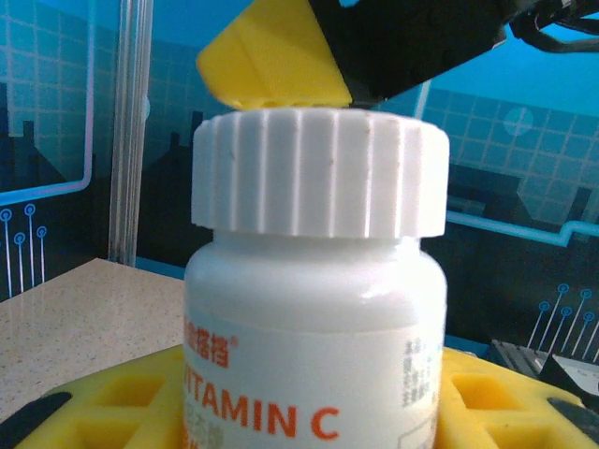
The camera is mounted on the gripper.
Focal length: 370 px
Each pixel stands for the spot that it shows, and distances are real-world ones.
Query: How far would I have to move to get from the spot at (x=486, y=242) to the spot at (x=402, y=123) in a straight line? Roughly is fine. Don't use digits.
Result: sixty-five centimetres
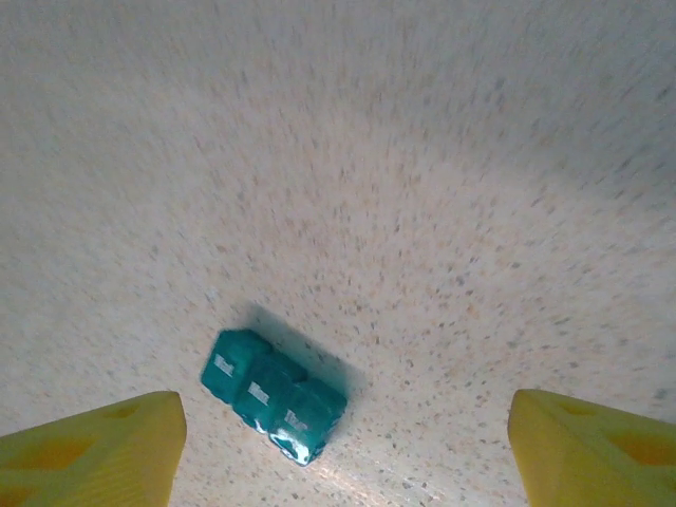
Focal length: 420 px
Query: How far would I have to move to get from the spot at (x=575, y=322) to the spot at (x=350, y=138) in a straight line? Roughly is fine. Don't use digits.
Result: sixteen centimetres
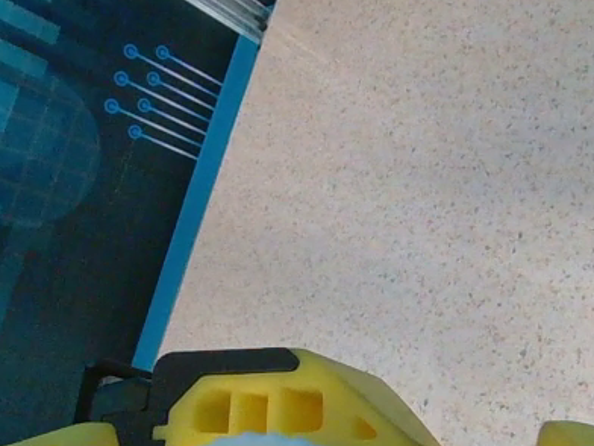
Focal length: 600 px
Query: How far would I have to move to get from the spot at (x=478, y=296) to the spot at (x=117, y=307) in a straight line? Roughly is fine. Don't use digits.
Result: fifty-one centimetres
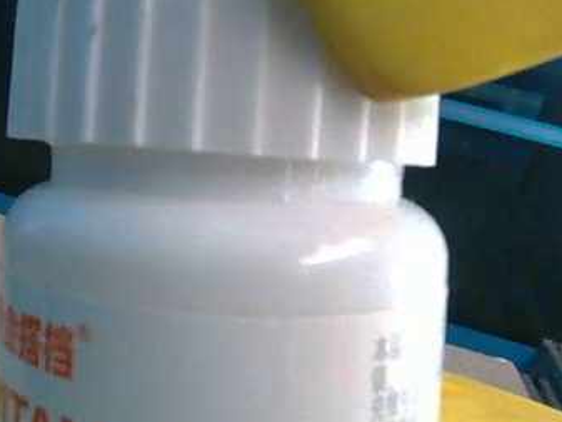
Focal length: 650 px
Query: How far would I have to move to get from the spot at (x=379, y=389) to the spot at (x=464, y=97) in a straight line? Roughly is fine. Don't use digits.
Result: sixty-one centimetres
